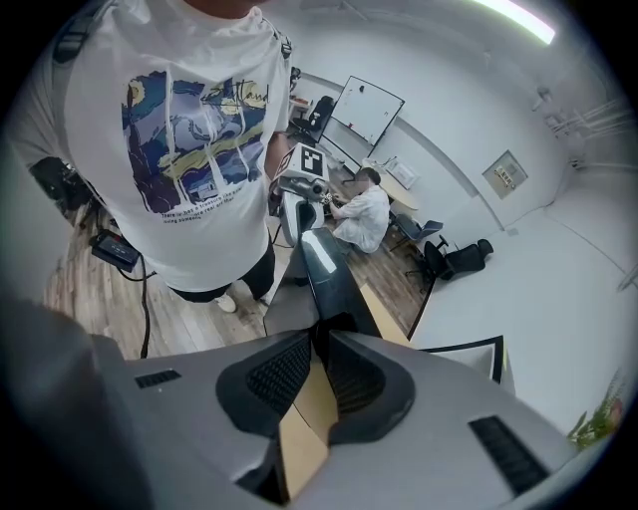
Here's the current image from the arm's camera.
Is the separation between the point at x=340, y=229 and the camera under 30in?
No.
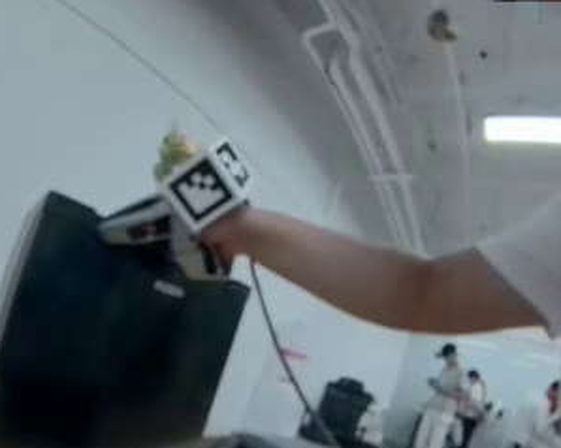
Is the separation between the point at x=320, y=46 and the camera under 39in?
No.
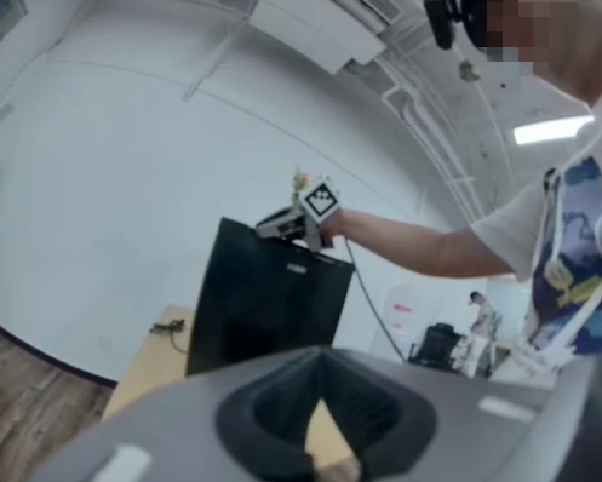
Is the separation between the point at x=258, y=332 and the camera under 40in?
Yes.
